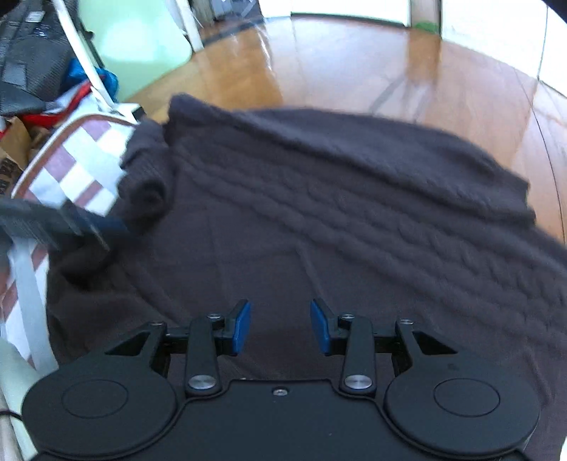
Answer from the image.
**Question:** The spot at (407, 350) to the spot at (79, 155), how far, in inches? Reply in plain English.
**Answer:** The direct distance between the spot at (407, 350) and the spot at (79, 155) works out to 27.8 in.

**Question:** Which lies at the greater depth: the spot at (380, 156) or the spot at (398, 268)? Reply in plain English.
**Answer:** Of the pair the spot at (380, 156) and the spot at (398, 268), the one farther out is the spot at (380, 156).

**Question:** Relative to the camera, is the spot at (79, 155) farther off than the spot at (333, 247)? Reply YES or NO.
**Answer:** YES

**Question:** Let me know the depth of the spot at (223, 245). In inches, please. Reply in plain English.
**Answer:** In camera coordinates, the spot at (223, 245) has a depth of 9.8 in.

**Question:** Let me know the depth of the spot at (407, 350). In inches, please. Reply in plain English.
**Answer:** The spot at (407, 350) sits 2.7 in from the camera.

**Question:** The spot at (163, 185): less than 7 in from camera? Reply YES or NO.
**Answer:** NO

**Question:** Say how far the spot at (223, 245) is from the spot at (163, 185). In inches, please. Reply in plain English.
**Answer:** Going straight from the spot at (223, 245) to the spot at (163, 185) covers 4.6 in.

